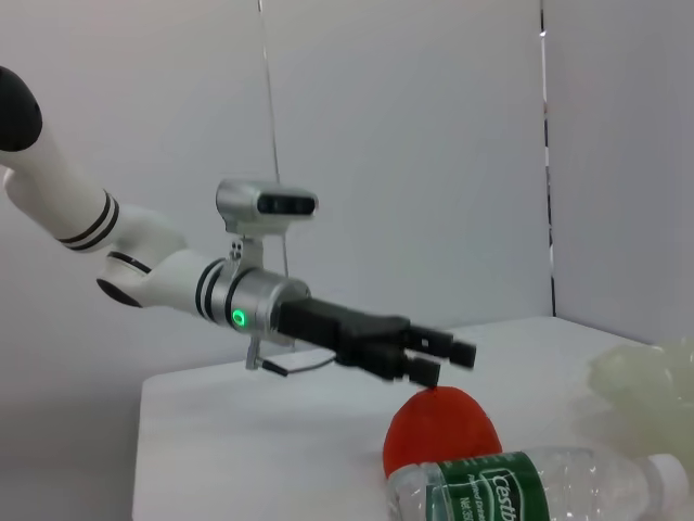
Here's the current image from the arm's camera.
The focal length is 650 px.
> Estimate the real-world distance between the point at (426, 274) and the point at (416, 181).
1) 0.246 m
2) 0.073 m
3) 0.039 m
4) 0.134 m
4)
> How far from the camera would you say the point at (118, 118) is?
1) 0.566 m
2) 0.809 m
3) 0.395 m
2)
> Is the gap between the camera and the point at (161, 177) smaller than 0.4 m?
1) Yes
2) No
2)
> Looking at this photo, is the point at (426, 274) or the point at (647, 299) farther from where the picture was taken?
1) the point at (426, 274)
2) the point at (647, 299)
1)
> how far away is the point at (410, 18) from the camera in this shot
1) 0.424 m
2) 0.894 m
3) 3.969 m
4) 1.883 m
2)
